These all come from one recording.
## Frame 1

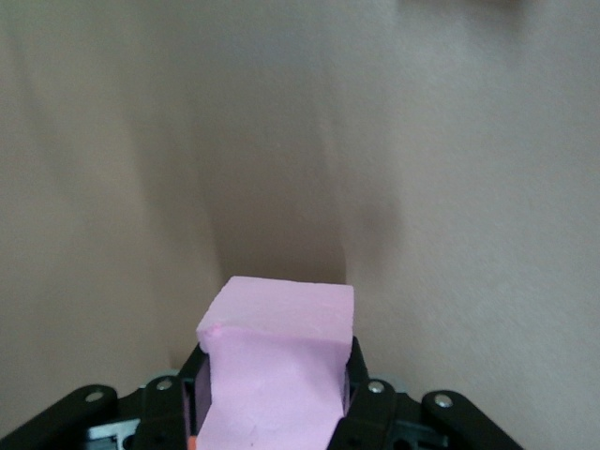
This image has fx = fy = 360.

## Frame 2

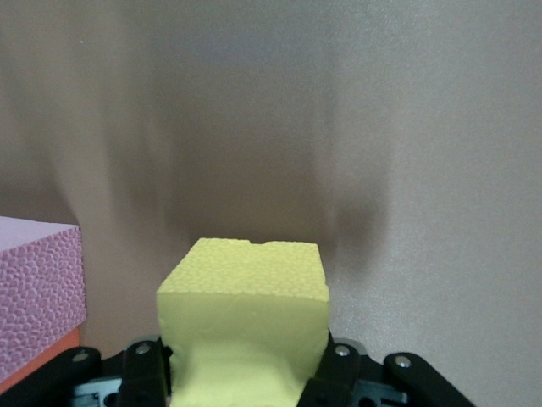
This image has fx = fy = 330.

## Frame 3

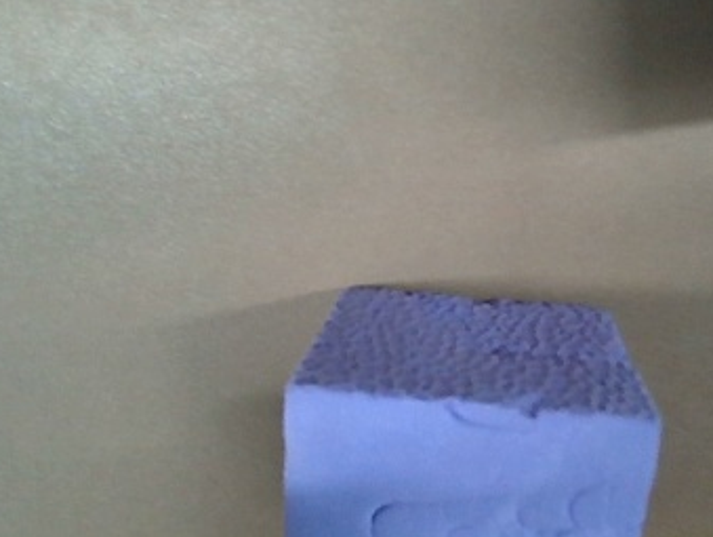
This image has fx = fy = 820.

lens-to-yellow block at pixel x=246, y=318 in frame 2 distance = 111 millimetres
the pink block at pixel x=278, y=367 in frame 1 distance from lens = 129 millimetres
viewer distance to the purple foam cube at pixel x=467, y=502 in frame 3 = 128 millimetres
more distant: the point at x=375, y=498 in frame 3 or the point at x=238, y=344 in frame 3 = the point at x=238, y=344 in frame 3
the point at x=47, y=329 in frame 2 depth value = 169 millimetres
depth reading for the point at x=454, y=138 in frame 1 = 179 millimetres
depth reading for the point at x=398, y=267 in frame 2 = 165 millimetres
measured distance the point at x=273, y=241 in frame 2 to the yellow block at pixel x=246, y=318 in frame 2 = 65 millimetres
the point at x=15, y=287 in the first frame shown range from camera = 254 millimetres
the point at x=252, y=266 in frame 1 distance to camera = 213 millimetres
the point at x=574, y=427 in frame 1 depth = 187 millimetres
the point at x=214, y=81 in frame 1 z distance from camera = 201 millimetres
